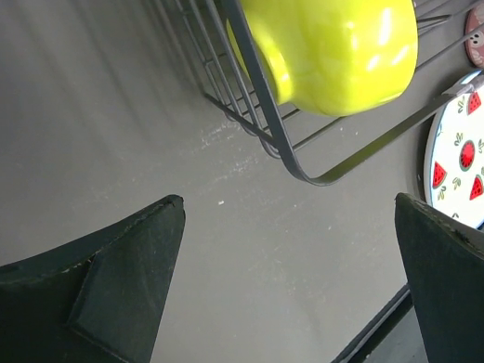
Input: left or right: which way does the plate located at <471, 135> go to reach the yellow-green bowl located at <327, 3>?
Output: left
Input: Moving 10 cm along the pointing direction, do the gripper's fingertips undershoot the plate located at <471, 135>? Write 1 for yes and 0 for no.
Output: 1
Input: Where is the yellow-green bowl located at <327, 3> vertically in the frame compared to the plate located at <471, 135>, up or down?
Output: up
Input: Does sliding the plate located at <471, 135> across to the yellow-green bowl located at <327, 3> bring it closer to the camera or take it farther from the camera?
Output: closer
